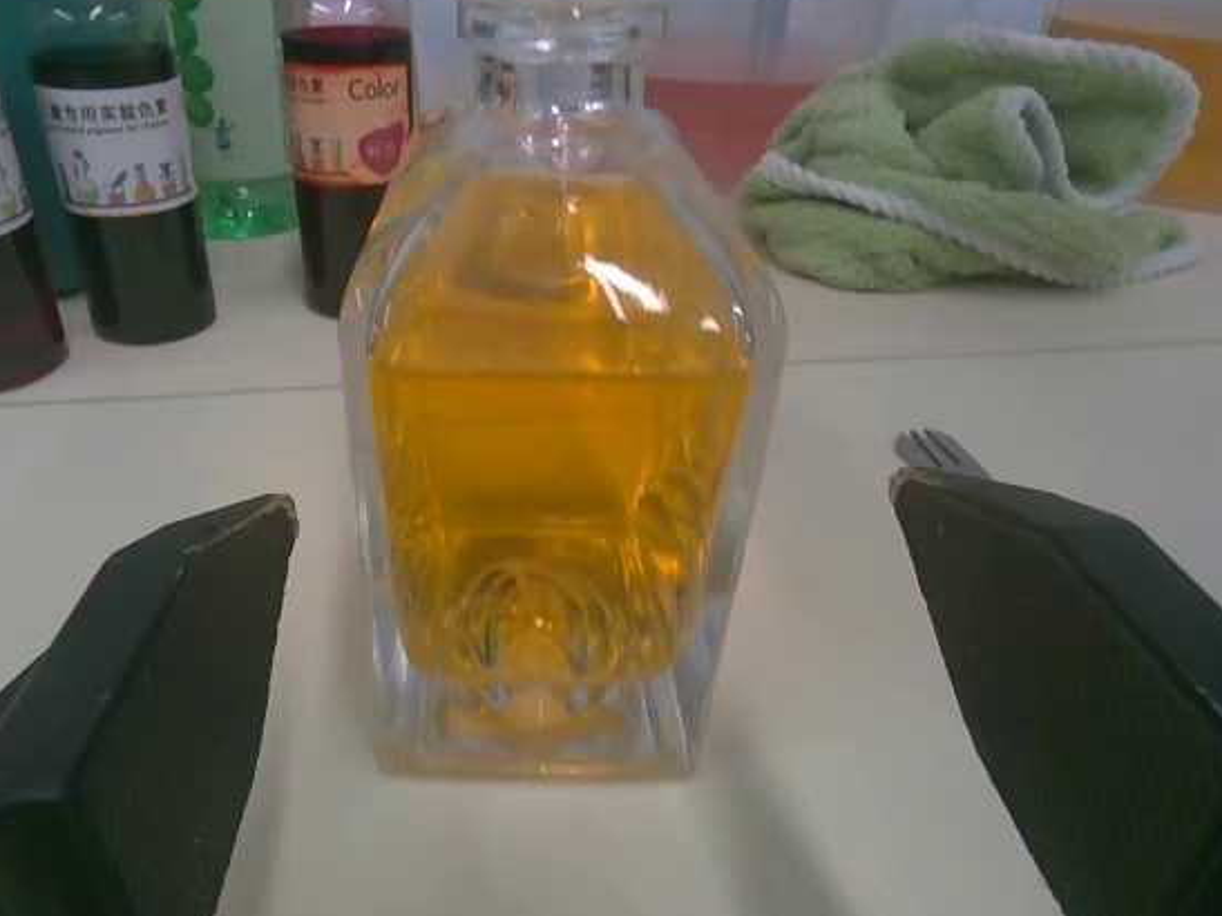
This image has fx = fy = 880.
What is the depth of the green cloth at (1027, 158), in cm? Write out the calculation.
Real size ≈ 15.1 cm
Opposite edges: (760, 162), (1173, 156)
Apparent size = √((1173 - 760)² + (162 - 156)²) = 413 px
Distance = focal length × real size / apparent size = 880 × 15.1 / 413 = 32.2 cm
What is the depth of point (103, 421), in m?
0.24
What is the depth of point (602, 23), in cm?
11.9
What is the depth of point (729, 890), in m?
0.13
